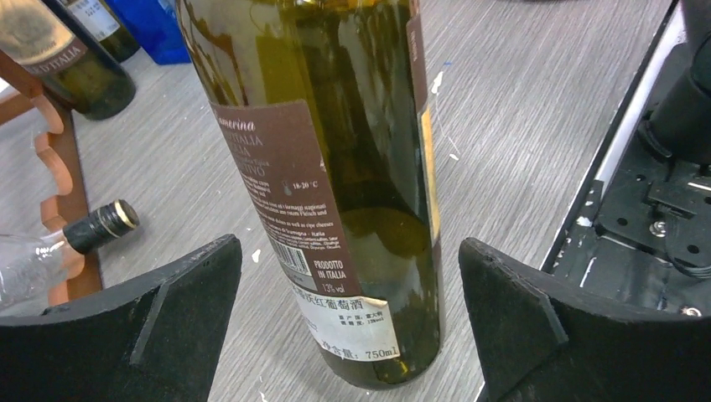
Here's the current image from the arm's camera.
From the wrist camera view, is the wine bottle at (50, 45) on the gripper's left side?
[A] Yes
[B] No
A
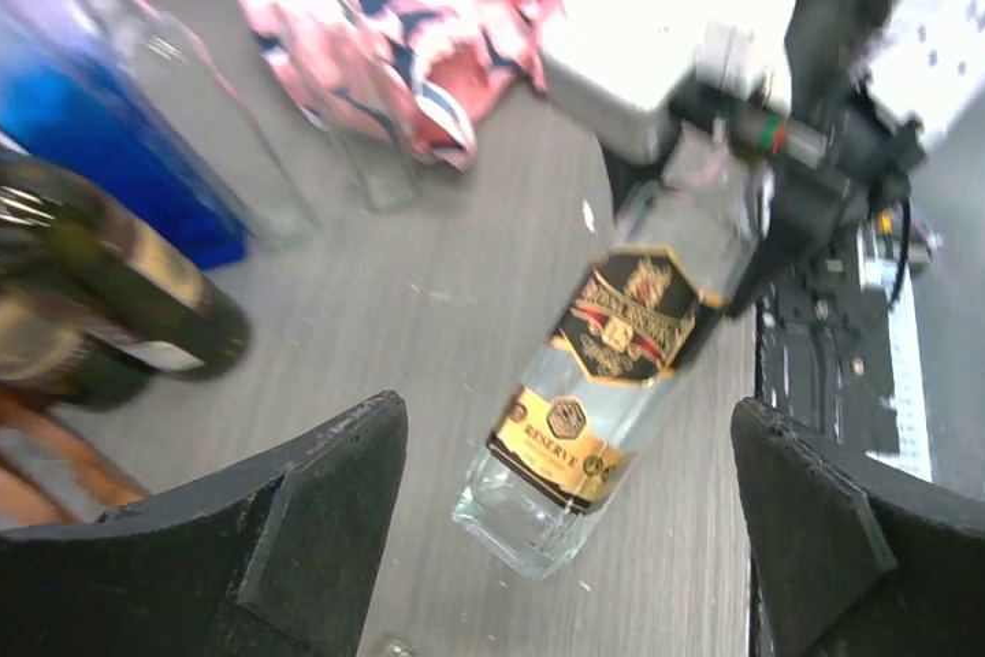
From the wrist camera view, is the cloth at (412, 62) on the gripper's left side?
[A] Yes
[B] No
A
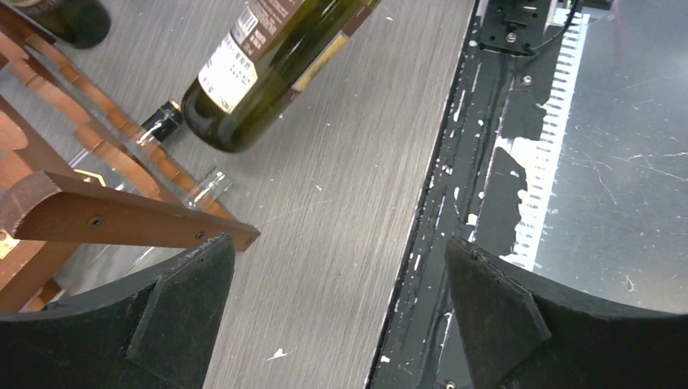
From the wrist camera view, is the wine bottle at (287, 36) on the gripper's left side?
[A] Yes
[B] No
A
